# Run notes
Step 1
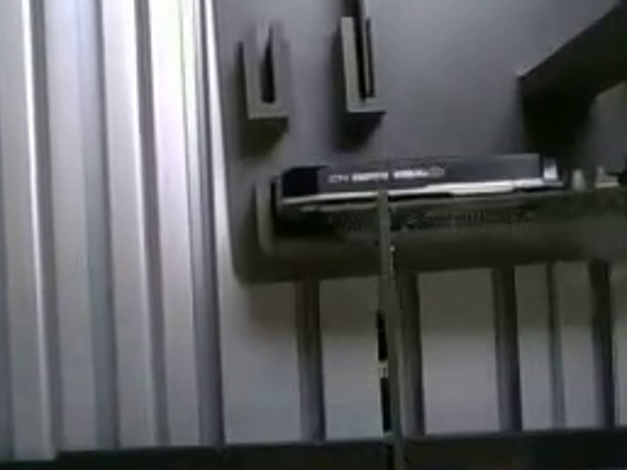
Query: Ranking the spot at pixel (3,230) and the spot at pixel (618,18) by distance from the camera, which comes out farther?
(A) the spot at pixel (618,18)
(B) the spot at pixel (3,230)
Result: B
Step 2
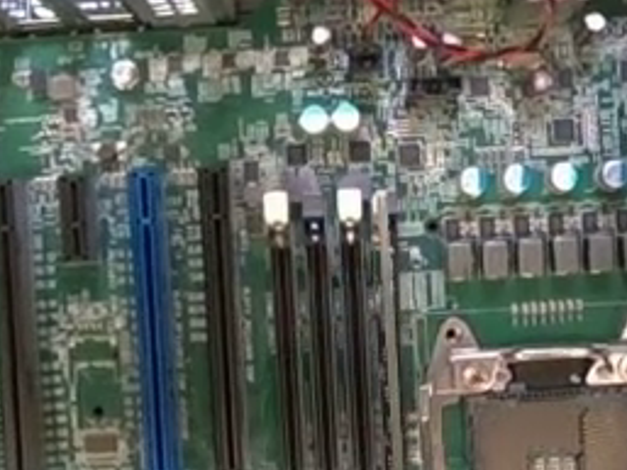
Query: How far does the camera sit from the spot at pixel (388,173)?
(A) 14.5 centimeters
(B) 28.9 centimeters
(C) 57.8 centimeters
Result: B
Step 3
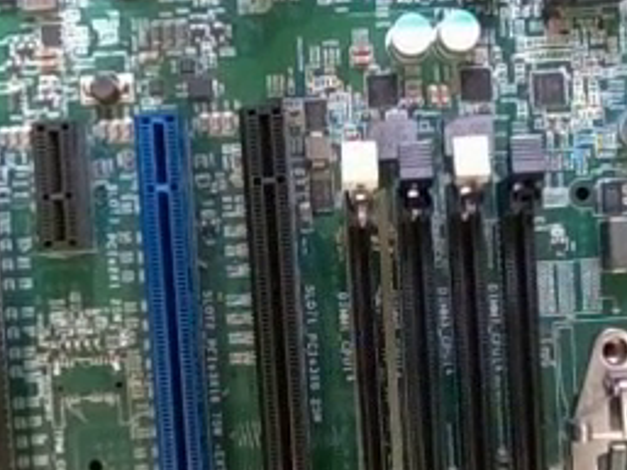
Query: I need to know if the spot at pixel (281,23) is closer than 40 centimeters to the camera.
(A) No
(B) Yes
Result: B
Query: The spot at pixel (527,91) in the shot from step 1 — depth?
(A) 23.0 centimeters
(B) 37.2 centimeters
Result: B
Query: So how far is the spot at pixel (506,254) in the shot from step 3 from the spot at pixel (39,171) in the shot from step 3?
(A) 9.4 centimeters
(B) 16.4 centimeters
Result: A
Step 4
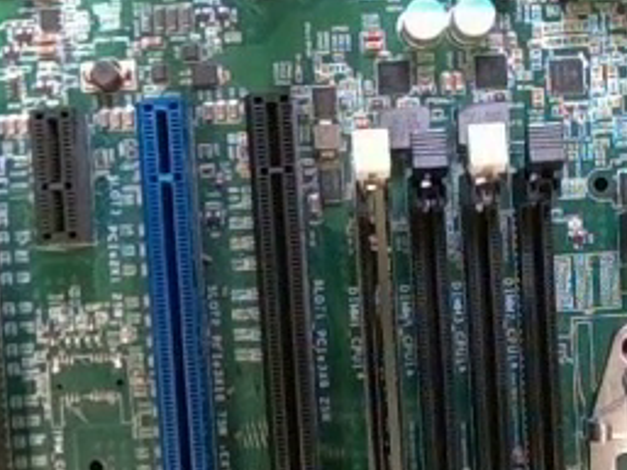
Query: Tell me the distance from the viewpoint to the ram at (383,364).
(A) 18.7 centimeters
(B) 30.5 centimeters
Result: A
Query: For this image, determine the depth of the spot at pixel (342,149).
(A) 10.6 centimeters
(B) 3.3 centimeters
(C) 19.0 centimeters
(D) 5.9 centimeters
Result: C
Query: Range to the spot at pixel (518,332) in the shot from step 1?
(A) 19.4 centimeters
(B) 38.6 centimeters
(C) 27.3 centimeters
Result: B
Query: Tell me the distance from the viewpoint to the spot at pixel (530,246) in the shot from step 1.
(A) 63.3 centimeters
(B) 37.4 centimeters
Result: B
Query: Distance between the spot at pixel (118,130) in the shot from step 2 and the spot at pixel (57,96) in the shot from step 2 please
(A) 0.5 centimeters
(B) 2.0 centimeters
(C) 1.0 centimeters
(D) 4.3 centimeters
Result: B
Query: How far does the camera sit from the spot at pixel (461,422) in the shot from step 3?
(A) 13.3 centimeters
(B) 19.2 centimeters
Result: B
